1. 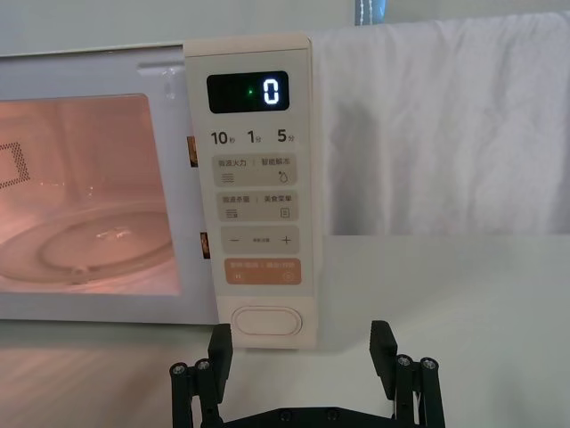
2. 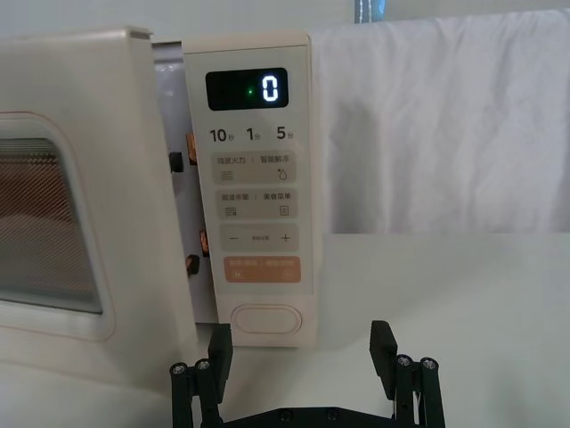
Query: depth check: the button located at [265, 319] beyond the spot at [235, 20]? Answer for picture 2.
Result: no
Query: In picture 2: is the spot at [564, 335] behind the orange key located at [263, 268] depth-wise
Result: yes
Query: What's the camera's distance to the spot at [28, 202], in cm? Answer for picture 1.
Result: Roughly 50.8 cm.
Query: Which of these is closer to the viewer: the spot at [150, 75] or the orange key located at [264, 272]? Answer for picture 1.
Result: Closer: the spot at [150, 75]
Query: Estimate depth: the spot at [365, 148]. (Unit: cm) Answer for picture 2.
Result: 56.5 cm from the camera.
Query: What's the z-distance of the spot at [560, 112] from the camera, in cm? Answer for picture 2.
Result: 52.2 cm, roughly.
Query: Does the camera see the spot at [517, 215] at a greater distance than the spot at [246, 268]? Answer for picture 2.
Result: yes
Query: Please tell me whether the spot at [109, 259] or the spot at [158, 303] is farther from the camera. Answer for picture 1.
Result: The more distant is the spot at [109, 259].
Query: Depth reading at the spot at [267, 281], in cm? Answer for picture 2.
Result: Roughly 27.2 cm from the viewpoint.
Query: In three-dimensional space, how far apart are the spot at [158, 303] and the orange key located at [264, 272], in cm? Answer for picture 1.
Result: Straight line: 12.2 cm.
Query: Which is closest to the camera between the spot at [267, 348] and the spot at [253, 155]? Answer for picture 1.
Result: That would be the spot at [253, 155].
